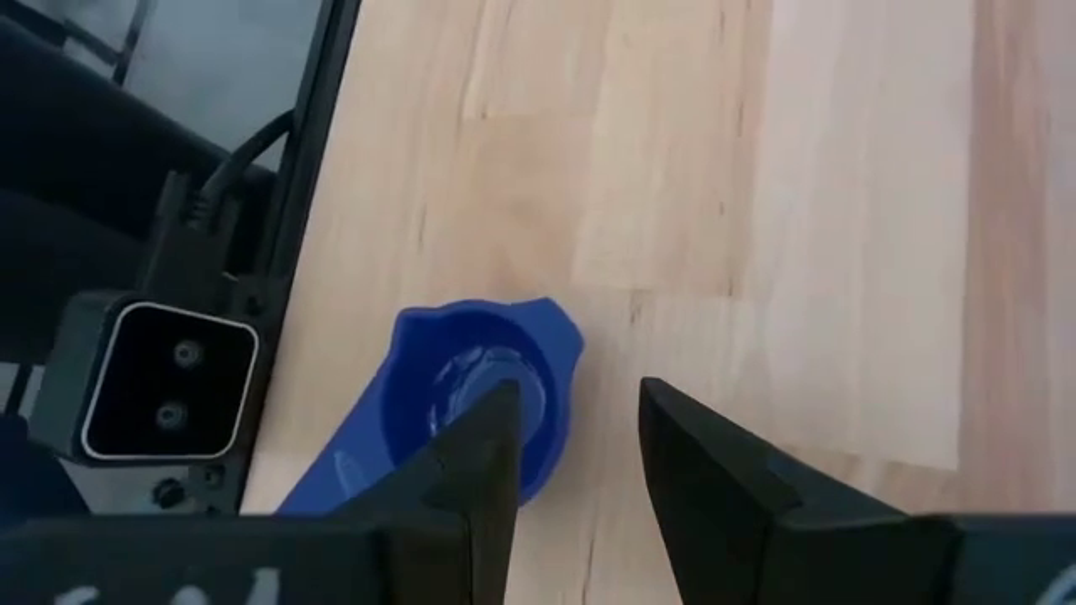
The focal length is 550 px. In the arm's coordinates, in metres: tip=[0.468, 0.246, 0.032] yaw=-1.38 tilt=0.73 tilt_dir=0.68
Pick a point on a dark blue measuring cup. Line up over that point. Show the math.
Dark blue measuring cup: pixel (468, 343)
Where the gripper would land: (621, 410)
Gap right in the picture ≈ -0.034 m
Gap up in the picture ≈ 0.016 m
Picture right, in the arm's axes = (cos(yaw), sin(yaw)) = (cos(-1.38), sin(-1.38)) = (0.190, -0.982)
Picture up, in the arm's axes = (-sin(yaw), cos(yaw)) = (0.982, 0.190)
Move = gap right × picture right + gap up × picture up = -0.034 × (0.190, -0.982) + 0.016 × (0.982, 0.190) = (0.009, 0.036) m
Target = tip + move = (0.468, 0.246) + (0.009, 0.036) = (0.477, 0.282) m
Distance to move = √(0.009² + 0.036²) = 0.037 m
Lined up before the move (within 0.02 m)? 0.037 ≥ 0.02, so no
